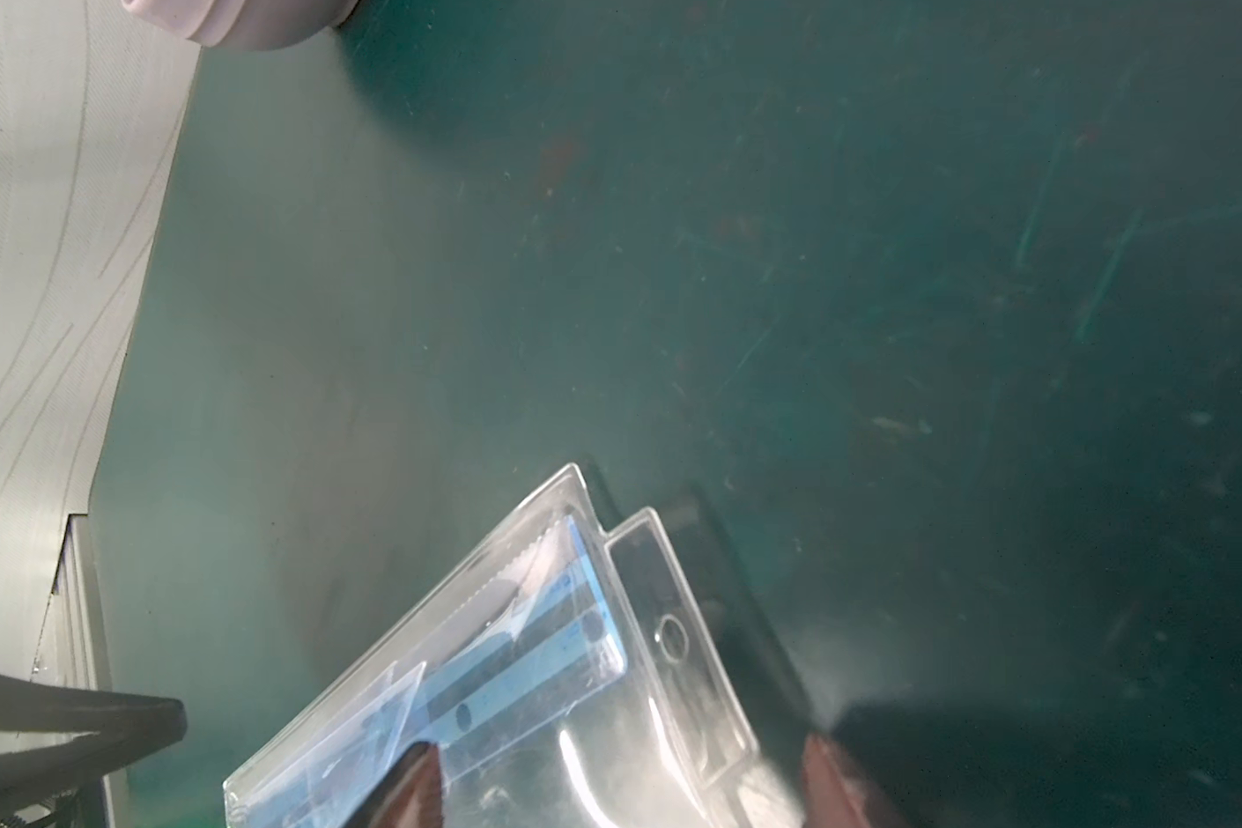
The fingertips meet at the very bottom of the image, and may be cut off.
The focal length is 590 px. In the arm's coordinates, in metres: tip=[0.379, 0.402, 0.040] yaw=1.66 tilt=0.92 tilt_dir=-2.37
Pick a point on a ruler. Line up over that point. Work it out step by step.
Ruler: at (527, 655)
Going straight down, the gripper lands at: (703, 743)
Offset right in the image ≈ -0.050 m
Offset up in the image ≈ 0.011 m
Image right, in the arm's axes = (cos(yaw), sin(yaw)) = (cos(1.66), sin(1.66)) = (-0.089, 0.996)
Image up, in the arm's axes = (-sin(yaw), cos(yaw)) = (-0.996, -0.089)
Move = offset right × image right + offset up × image up = -0.050 × (-0.089, 0.996) + 0.011 × (-0.996, -0.089) = (-0.007, -0.051) m
New position = tip + move = (0.379, 0.402) + (-0.007, -0.051) = (0.372, 0.351) m
Length of the move = √((-0.007)² + (-0.051)²) = 0.051 m
Lined up before moving (within 0.02 m)? 0.051 ≥ 0.02, so no
